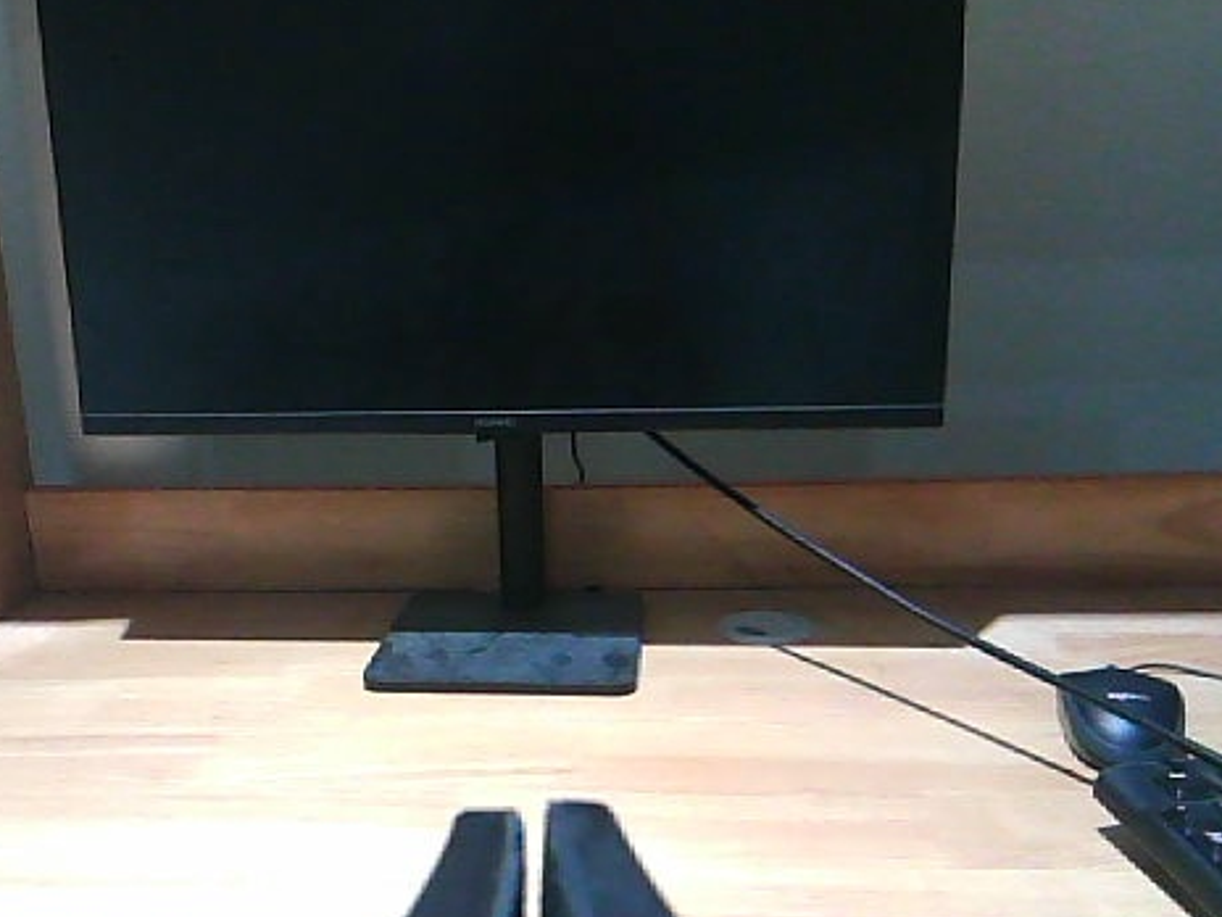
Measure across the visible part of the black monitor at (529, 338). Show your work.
Real size ≈ 53.3 cm
Edges: (72, 338), (946, 338)
Size in the image = 946 - 72 = 874 px
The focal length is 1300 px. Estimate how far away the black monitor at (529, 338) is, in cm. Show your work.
Depth = focal length * real size / size in the image = 1300 * 53.3 / 874 = 79.3 cm
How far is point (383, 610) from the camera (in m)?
0.96
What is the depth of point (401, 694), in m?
0.81
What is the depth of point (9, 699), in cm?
81.6
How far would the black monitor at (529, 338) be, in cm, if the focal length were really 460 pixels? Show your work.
Depth = focal length * real size / size in the image = 460 * 53.3 / 874 = 28.1 cm
